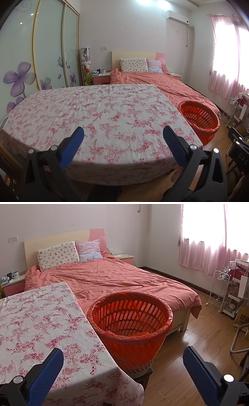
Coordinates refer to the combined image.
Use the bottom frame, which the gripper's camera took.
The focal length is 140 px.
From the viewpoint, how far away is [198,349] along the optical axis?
120.5cm

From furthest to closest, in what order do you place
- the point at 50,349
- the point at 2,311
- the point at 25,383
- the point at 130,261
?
the point at 130,261
the point at 2,311
the point at 50,349
the point at 25,383

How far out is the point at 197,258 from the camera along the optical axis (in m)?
2.23

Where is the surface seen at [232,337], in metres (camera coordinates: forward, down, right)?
(1.298, 0.369, 1.250)

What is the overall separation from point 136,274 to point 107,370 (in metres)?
1.45

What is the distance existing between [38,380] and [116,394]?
0.28 m

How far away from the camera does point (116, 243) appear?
2809 mm

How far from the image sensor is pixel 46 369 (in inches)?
3.22

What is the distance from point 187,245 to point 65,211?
225.5 cm

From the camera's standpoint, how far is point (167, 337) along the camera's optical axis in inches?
54.10

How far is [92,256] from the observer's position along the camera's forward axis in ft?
7.49

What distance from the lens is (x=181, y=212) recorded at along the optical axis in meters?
2.13

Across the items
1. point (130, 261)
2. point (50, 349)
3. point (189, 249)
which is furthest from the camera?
point (130, 261)

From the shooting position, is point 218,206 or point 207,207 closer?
point 218,206

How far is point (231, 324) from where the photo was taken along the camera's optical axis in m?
1.50

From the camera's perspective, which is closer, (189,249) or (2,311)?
(2,311)

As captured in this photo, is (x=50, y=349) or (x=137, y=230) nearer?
(x=50, y=349)

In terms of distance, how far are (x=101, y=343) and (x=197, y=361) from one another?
26.2 centimetres

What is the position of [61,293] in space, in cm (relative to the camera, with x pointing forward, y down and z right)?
(56.8, -4.9, -26.5)

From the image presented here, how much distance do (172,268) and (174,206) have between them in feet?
4.33

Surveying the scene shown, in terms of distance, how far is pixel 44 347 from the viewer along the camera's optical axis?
11.73 inches

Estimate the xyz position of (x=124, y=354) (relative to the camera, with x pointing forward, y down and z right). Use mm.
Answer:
(372, 132, 0)

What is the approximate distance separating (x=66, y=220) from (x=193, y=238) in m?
2.25
